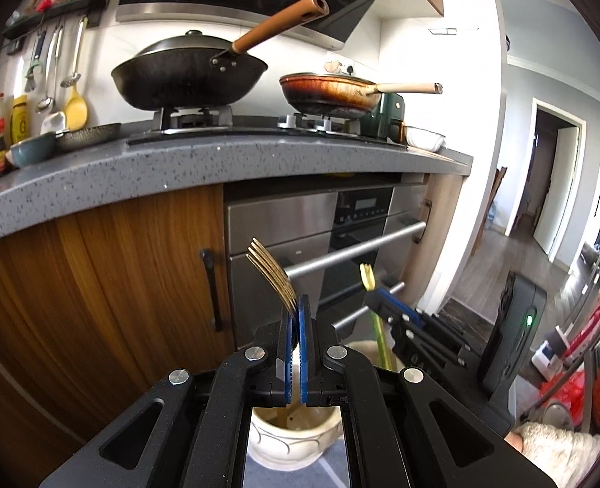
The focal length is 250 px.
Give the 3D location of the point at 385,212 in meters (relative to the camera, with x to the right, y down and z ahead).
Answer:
(0.202, -0.074, 0.551)

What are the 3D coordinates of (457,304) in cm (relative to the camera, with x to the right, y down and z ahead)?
(96.7, 37.3, 125.0)

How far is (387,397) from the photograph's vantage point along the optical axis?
6.3 cm

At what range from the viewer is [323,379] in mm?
70

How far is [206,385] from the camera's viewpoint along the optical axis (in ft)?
0.21

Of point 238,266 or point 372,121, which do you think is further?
point 372,121

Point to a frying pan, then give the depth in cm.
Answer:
(329, 93), 55.0 cm

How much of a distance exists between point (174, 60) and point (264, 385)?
1.467 ft

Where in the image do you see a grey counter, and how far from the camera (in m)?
(177, 169), 0.216 m

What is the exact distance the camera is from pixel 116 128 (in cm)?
42.6

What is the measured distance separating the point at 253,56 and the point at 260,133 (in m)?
0.18

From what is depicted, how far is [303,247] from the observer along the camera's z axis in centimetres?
42.5

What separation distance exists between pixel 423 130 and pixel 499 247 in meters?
2.27

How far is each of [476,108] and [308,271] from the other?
1.02 metres

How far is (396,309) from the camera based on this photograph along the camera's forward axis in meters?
0.20

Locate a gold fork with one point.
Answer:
[271,274]

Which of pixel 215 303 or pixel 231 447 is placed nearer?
pixel 231 447

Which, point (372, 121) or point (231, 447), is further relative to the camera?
point (372, 121)

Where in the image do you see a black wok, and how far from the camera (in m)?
(189, 77), 0.317 m

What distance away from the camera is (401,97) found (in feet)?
3.08

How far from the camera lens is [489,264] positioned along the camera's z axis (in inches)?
68.79

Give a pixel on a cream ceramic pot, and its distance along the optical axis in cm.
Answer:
[293,443], 13.5 cm
